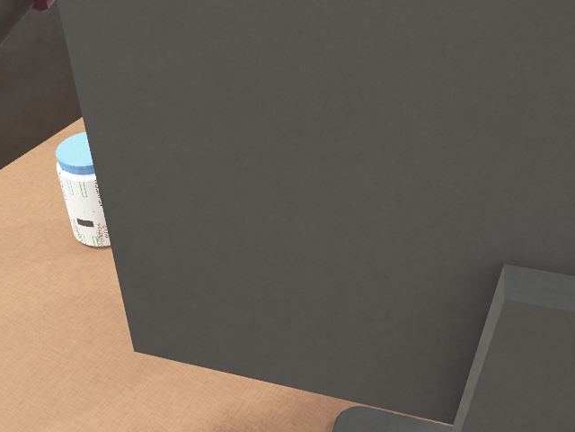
Q: closer one? the spot at (170, 101) / the spot at (107, 248)
A: spot at (170, 101)
Q: What's the distance from my viewpoint to the spot at (314, 138), in centimetres? Leave out the unit.
A: 30.1
Q: Give the 3D distance separating the spot at (107, 248) and the spot at (306, 404). [centimetres] Leave out the unit.
A: 31.6
Q: Straight-line distance, the spot at (314, 138) to the spot at (244, 190), in centimetres? Leave out the unit.
A: 5.3
